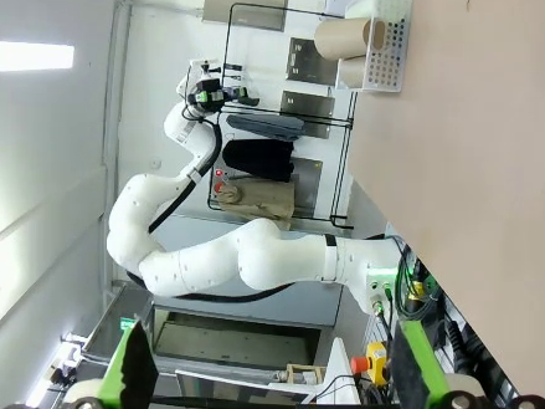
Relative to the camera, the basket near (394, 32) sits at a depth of 745 millimetres.
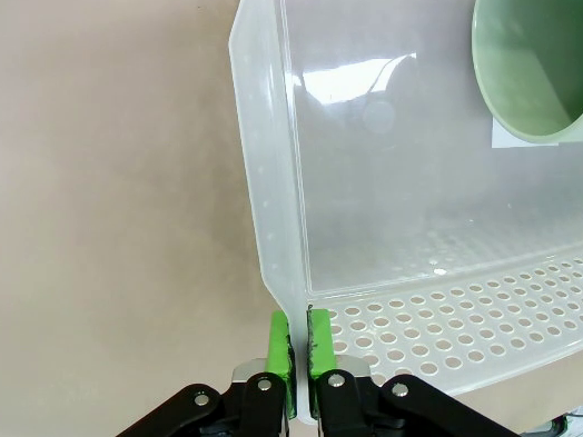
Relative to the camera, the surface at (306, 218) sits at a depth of 192 millimetres.
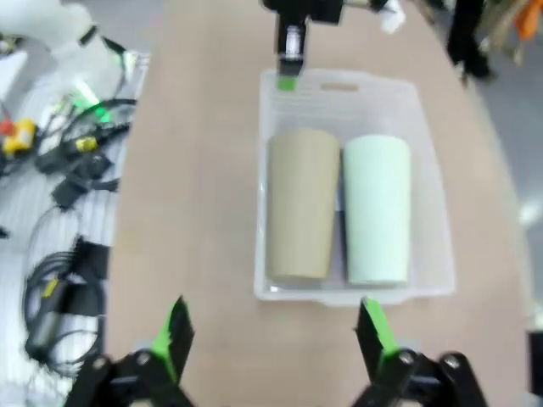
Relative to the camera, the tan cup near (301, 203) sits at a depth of 303 millimetres.
